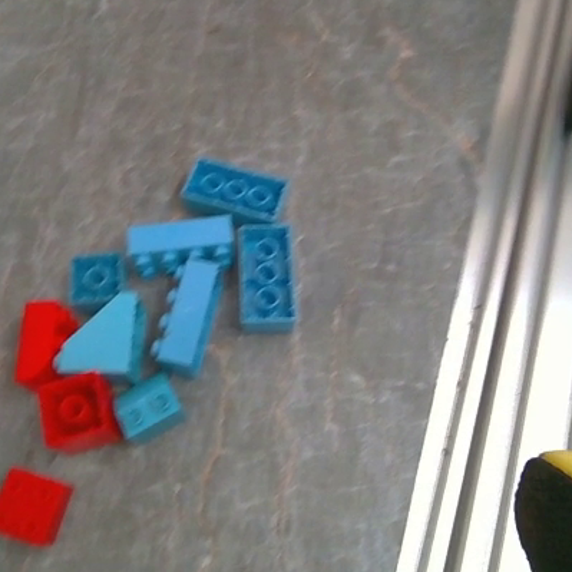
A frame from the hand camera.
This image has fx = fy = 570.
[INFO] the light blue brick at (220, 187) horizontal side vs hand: left
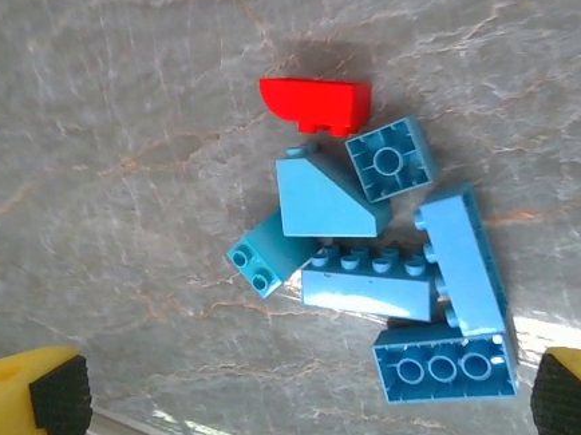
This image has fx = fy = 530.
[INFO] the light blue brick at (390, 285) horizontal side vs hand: right
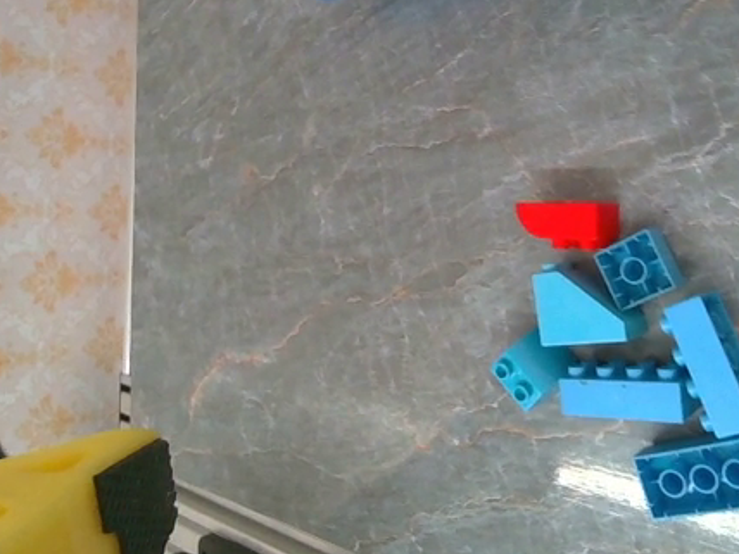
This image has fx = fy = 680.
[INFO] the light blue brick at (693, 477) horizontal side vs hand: right
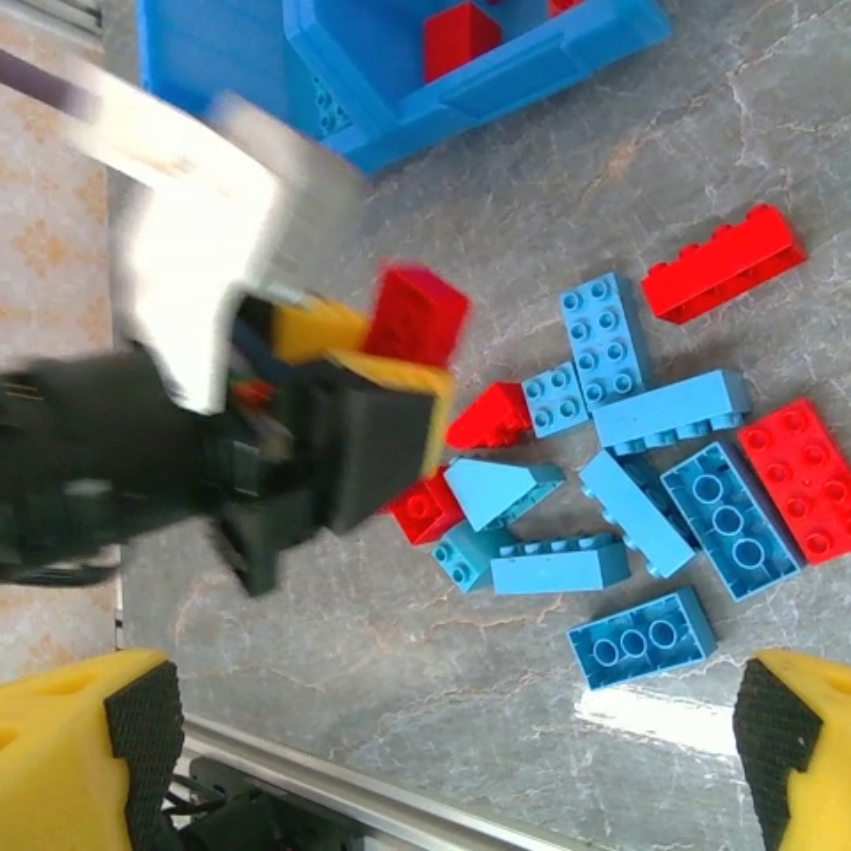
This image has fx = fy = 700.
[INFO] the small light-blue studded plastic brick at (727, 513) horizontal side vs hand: right
